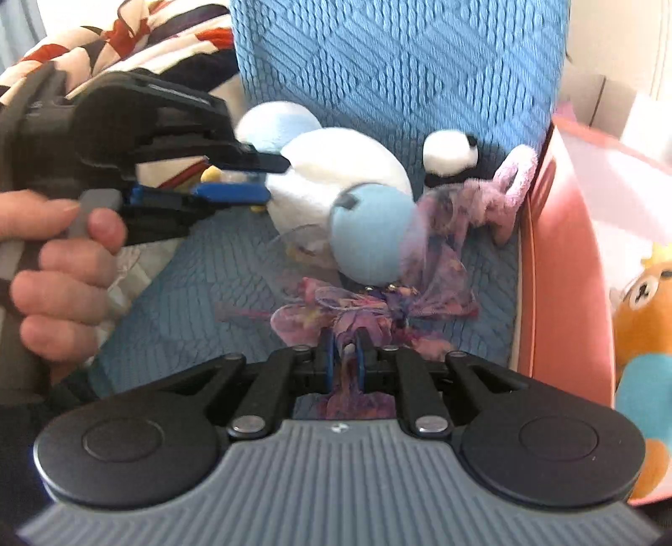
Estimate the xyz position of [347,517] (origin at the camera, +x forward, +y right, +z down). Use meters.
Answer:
(0.035, 0.002, 0.038)

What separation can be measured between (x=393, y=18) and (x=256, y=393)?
34.2 centimetres

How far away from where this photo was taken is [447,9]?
8.26 inches

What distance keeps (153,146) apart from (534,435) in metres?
0.203

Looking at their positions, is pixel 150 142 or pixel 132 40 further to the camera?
pixel 132 40

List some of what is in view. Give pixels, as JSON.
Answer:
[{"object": "orange plush toy", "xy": [647, 319]}, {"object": "duck", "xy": [336, 168]}, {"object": "pink bin", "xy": [563, 294]}]

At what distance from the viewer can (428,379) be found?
2.95 inches

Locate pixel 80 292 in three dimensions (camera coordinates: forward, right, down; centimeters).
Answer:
(12.1, -13.3, 1.5)

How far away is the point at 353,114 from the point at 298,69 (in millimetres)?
91

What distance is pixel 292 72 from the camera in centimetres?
33.5

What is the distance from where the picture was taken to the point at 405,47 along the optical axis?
0.855ft

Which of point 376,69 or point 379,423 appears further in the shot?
point 376,69

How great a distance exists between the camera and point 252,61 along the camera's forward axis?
13.27 inches

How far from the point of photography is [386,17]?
243 millimetres

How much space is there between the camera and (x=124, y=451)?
40mm

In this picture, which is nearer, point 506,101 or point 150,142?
point 150,142

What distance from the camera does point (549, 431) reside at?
46 millimetres

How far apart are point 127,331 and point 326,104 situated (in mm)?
356
